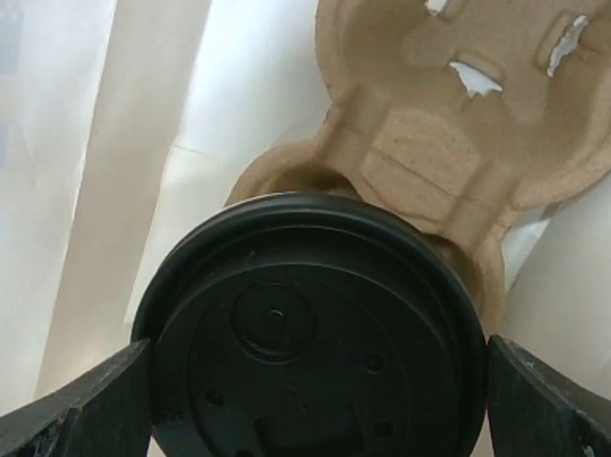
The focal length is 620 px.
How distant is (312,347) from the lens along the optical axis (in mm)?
134

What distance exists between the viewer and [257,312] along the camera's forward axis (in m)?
0.13

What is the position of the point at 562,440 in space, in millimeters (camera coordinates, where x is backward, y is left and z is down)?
(-97, -42, 35)

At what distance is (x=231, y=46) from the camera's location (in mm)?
266

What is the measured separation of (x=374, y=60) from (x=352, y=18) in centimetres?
1.6

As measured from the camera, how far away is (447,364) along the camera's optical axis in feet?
0.42

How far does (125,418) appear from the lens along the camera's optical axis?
0.12 metres

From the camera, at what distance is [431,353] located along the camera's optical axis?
0.13 metres

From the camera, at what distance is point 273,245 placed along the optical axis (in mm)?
132

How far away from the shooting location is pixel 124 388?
0.12 m

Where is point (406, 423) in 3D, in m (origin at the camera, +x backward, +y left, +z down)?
(-0.136, -0.023, 0.044)

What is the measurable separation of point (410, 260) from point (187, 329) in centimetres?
5.1

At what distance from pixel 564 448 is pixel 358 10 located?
0.522 ft

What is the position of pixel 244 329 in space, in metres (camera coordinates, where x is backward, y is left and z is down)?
(-0.136, 0.013, 0.022)

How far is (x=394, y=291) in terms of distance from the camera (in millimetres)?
126

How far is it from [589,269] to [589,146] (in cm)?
4.7

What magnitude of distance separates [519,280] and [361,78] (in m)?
0.10

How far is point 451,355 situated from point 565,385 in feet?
0.09
